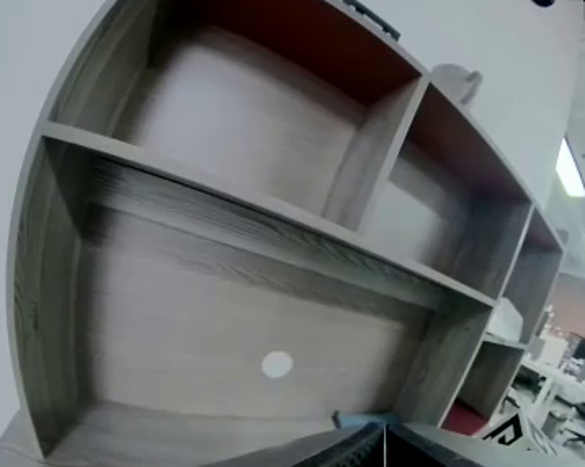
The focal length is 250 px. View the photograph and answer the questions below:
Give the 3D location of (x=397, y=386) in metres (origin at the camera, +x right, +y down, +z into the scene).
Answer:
(0.218, 0.334, 0.438)

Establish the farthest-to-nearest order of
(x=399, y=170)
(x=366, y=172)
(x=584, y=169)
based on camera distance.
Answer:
(x=584, y=169) > (x=399, y=170) > (x=366, y=172)

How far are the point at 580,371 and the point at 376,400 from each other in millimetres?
2418

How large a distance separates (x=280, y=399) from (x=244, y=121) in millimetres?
431

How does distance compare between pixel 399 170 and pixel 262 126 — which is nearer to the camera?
pixel 262 126

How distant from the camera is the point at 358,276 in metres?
0.385

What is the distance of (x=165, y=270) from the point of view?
33.3cm

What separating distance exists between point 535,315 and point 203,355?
2.369ft

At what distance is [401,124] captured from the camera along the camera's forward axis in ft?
0.826

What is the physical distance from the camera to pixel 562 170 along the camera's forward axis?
4.240 ft

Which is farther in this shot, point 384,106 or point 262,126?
point 262,126

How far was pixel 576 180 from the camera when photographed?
1246 mm

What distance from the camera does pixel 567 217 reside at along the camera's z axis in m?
2.129

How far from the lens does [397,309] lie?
1.376 feet

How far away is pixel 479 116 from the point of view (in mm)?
430

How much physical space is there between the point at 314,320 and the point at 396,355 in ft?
0.682

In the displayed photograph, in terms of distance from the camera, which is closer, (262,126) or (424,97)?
(424,97)

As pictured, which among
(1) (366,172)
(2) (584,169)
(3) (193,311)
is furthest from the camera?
(2) (584,169)

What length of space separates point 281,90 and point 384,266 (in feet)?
1.005

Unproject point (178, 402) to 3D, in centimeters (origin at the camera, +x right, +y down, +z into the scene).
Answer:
(-19.8, 24.6, 33.9)

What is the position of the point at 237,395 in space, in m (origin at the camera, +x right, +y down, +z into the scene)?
(-0.106, 0.255, 0.361)

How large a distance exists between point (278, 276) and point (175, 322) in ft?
0.520

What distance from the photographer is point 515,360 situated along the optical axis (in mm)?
382
